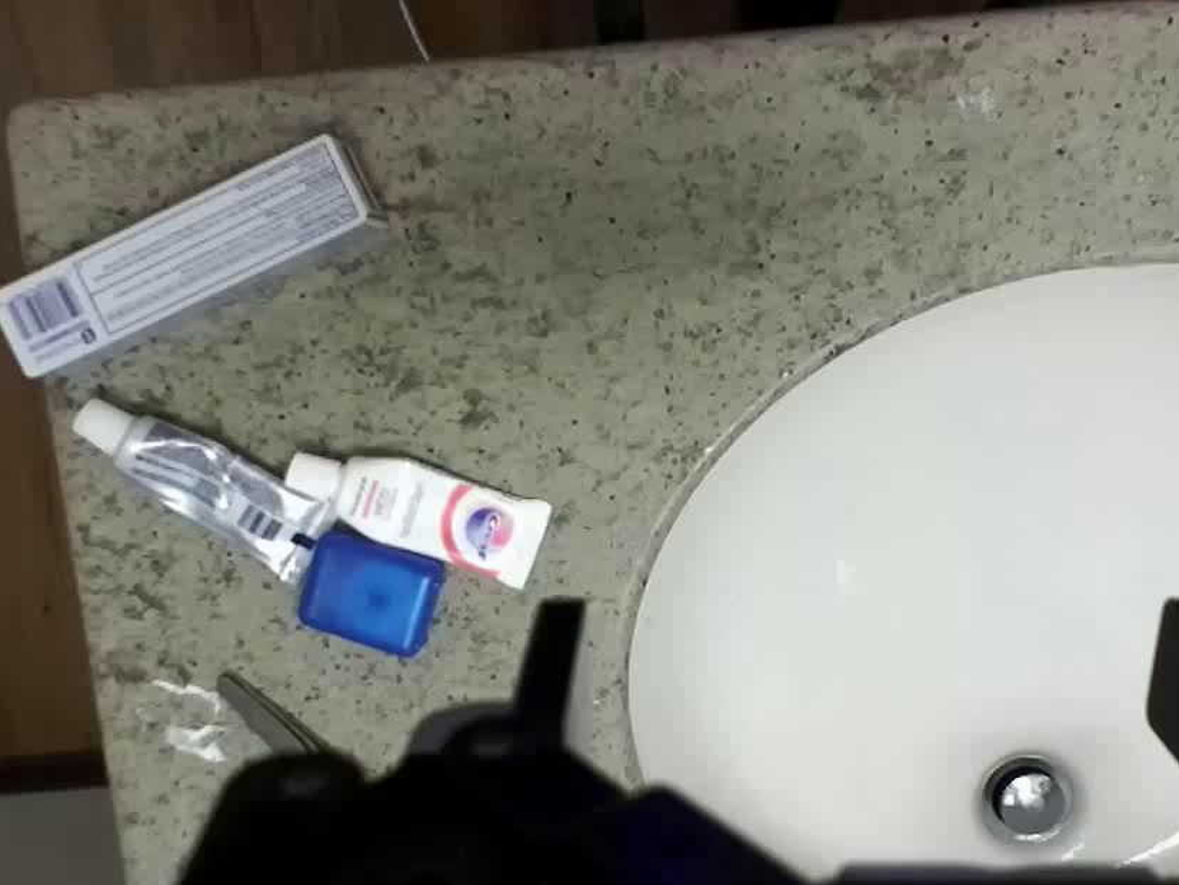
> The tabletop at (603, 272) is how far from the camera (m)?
It's about 0.41 meters away.
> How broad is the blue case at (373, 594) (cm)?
Close to 5 centimeters.
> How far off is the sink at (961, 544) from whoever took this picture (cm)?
Around 44 centimeters.
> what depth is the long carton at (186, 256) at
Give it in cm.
39 centimeters.
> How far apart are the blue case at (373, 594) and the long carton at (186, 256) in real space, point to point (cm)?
Roughly 14 centimeters.
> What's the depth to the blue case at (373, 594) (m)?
Roughly 0.42 meters from the viewpoint.
